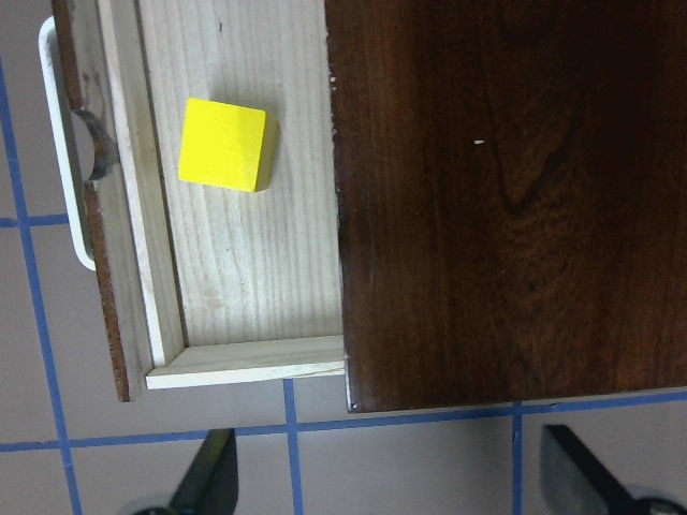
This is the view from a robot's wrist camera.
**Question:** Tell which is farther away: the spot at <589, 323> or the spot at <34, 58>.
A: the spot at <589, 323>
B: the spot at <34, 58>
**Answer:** B: the spot at <34, 58>

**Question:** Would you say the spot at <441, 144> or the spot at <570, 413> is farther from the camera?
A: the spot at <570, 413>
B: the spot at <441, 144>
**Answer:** A: the spot at <570, 413>

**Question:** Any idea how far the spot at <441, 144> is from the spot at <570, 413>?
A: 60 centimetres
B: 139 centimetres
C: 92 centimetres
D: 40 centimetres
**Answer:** D: 40 centimetres

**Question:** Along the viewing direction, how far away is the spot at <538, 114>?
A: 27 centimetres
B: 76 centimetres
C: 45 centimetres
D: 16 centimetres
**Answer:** A: 27 centimetres

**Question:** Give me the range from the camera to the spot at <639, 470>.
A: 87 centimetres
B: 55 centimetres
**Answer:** B: 55 centimetres

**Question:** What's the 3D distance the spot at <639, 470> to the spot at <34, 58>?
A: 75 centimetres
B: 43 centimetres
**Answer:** A: 75 centimetres

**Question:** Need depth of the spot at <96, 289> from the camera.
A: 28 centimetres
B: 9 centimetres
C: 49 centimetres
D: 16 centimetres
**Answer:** C: 49 centimetres

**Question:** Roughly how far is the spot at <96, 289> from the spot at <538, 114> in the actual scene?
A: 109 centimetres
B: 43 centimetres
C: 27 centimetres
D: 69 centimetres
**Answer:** B: 43 centimetres

